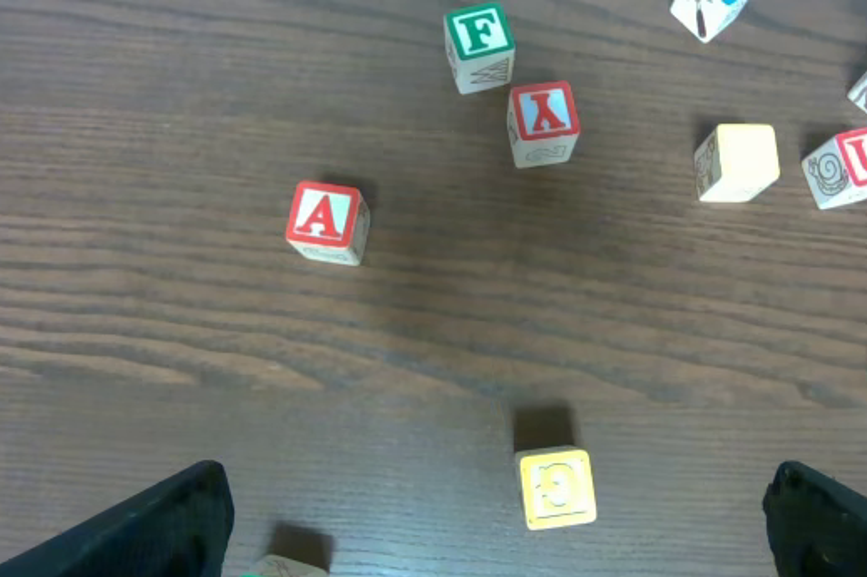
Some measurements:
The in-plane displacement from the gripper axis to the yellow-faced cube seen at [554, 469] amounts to 2.7 centimeters right and 9.5 centimeters down.
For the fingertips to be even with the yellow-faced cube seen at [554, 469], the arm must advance 10.7 centimeters.
